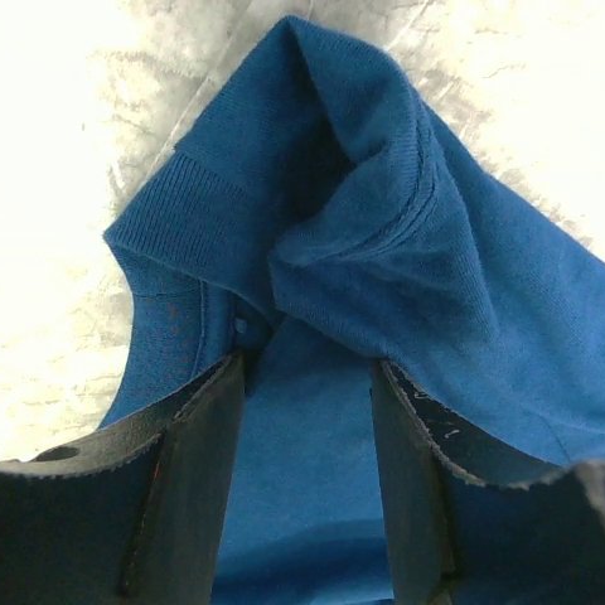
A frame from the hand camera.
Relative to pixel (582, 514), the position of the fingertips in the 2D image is higher.
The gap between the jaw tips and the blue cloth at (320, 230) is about 4.5 cm.
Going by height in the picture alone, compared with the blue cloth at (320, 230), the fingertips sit lower.
